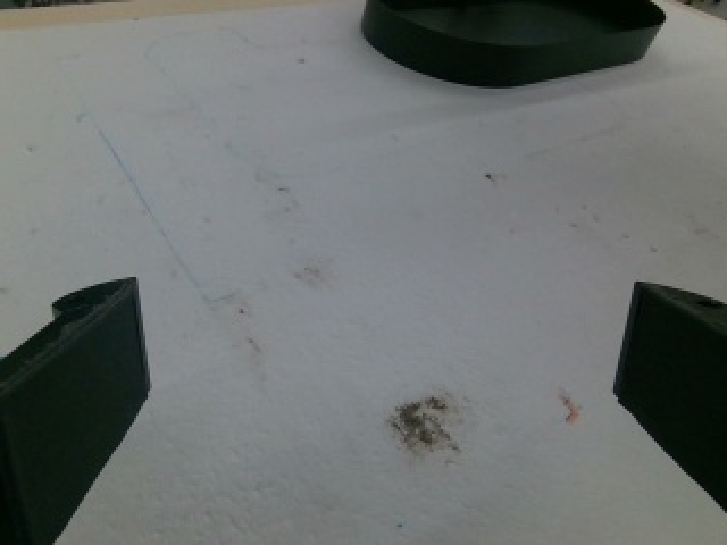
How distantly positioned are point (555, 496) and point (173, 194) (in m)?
0.19

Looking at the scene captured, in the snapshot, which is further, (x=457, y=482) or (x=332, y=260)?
(x=332, y=260)

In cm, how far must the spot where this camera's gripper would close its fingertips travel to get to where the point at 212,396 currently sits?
7.4

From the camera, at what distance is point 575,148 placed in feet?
1.06

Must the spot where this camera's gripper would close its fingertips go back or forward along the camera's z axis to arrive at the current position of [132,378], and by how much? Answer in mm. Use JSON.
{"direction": "back", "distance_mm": 30}

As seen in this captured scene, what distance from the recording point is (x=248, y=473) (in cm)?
14.3

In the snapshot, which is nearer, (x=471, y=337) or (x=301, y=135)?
(x=471, y=337)

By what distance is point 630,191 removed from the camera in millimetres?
298

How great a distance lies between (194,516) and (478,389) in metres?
0.10

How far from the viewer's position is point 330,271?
0.678 ft

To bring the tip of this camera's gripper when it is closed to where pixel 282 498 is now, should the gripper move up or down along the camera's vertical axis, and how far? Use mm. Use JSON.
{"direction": "down", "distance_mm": 57}

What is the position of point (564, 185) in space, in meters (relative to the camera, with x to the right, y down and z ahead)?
(0.115, -0.050, 0.291)

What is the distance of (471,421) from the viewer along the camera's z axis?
6.71 inches

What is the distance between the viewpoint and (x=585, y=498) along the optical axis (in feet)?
0.52

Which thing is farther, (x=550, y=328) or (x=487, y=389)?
(x=550, y=328)

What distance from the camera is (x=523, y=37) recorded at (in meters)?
0.46

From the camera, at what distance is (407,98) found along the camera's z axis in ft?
1.08

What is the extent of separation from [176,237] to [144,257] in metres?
0.02

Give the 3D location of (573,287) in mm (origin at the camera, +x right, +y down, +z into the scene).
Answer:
(95, 7, 230)

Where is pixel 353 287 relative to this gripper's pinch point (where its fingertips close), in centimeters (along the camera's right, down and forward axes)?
(-0.7, -0.1, 8.9)

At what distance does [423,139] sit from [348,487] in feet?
0.69

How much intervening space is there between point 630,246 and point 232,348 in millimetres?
207

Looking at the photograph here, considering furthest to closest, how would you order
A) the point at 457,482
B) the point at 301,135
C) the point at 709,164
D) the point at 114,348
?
the point at 709,164 > the point at 301,135 > the point at 457,482 > the point at 114,348

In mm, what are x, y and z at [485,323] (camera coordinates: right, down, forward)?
(49, 21, 204)

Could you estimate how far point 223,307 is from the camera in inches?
7.18

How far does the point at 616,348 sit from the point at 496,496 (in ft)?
0.30

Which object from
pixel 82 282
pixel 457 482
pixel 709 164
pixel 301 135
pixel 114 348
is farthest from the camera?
pixel 709 164
